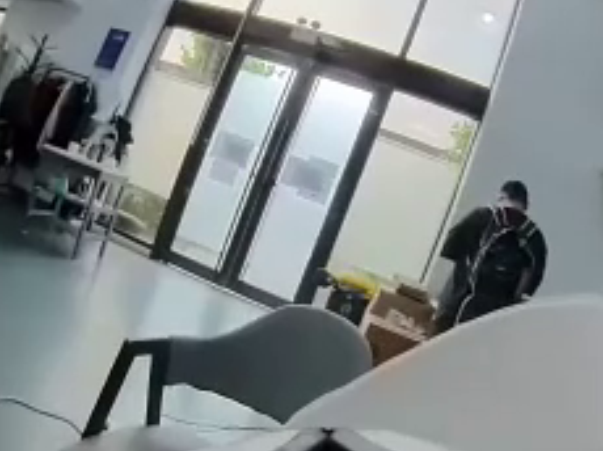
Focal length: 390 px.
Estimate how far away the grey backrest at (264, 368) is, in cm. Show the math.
Actual size ≈ 36.5 cm
Opposite edges: (199, 387), (362, 340)
Size in pixels = √((362 − 199)² + (387 − 340)²) = 170 px
Depth = focal length × actual size / size in pixels = 390 × 36.5 / 170 = 83.7 cm
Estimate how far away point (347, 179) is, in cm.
357.1
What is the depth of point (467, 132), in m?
3.439
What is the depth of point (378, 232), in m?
3.533
